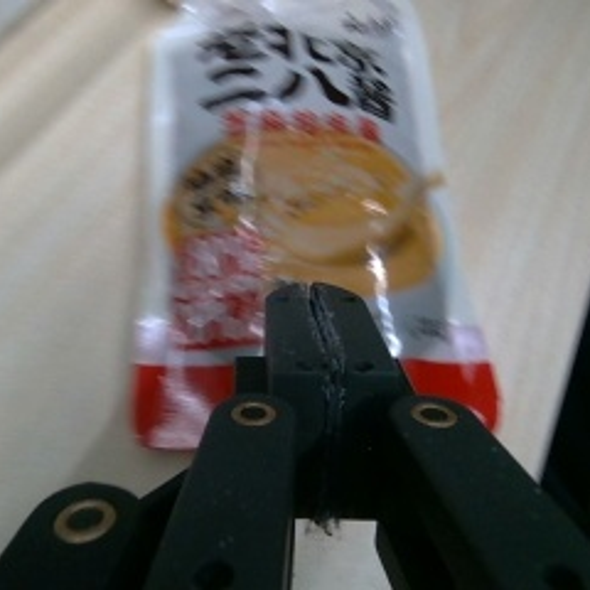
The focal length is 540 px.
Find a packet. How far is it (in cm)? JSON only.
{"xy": [296, 192], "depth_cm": 14.2}
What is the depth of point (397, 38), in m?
0.18
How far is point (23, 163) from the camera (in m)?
0.15
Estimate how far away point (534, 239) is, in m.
0.17
